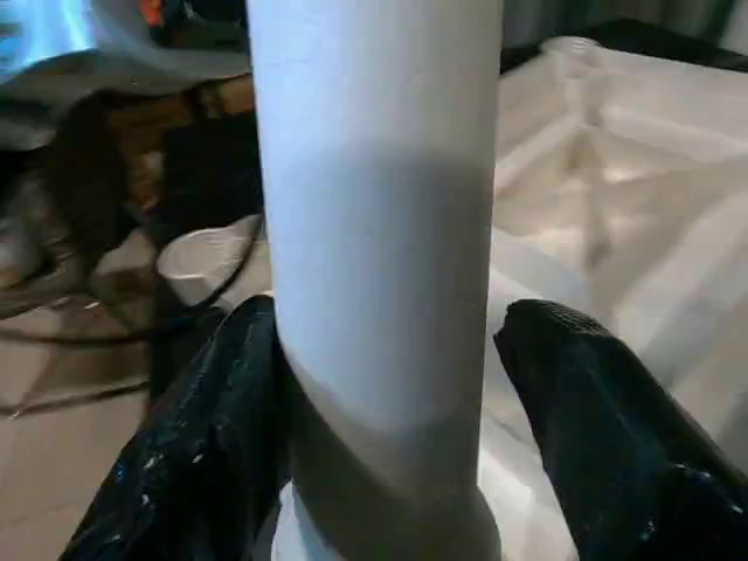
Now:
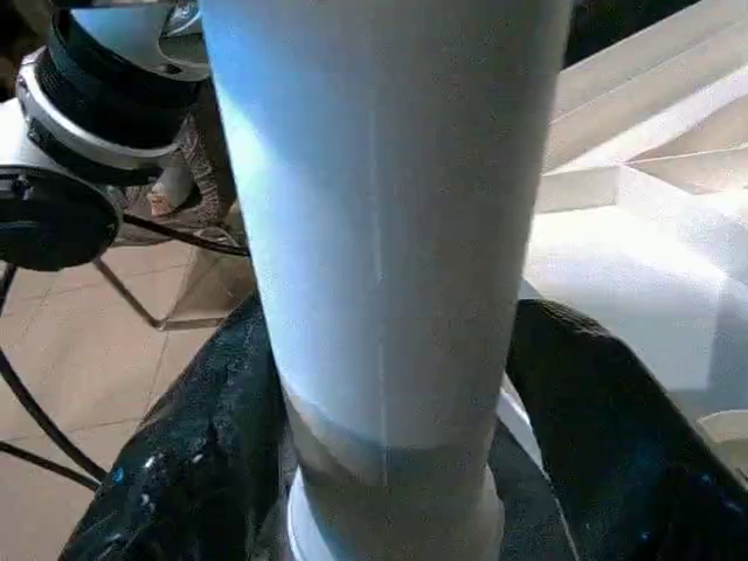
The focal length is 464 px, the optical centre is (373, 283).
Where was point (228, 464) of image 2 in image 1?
on the gripper
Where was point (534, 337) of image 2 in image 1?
on the gripper
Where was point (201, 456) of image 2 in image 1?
on the gripper
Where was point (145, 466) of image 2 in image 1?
on the gripper
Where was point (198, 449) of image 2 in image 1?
on the gripper
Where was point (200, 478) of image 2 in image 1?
on the gripper
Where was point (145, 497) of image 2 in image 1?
on the gripper
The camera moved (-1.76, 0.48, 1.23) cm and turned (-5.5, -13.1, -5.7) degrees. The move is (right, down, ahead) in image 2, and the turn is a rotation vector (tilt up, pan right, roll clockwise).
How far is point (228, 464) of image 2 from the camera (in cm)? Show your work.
In image 1: it moves with the camera, so can't triangulate
Depth ≈ 6.3 cm
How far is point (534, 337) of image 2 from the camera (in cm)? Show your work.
In image 1: it moves with the camera, so can't triangulate
Depth ≈ 8.9 cm
